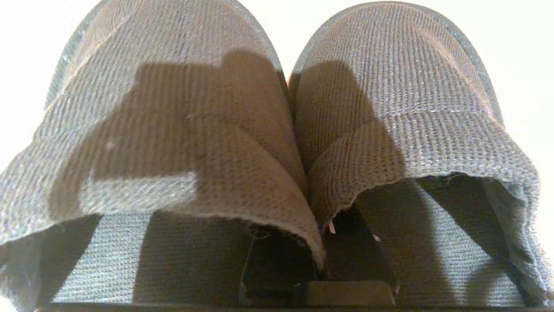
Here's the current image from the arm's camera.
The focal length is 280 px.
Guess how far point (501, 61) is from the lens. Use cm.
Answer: Roughly 22.0 centimeters.
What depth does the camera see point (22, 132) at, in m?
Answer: Maybe 0.209 meters.
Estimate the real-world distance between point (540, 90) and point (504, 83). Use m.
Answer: Looks like 0.029 meters.
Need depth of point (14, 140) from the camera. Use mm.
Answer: Around 211 millimeters.
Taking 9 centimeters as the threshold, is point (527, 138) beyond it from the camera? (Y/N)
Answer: Y
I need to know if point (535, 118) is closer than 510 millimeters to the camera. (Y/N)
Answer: Y
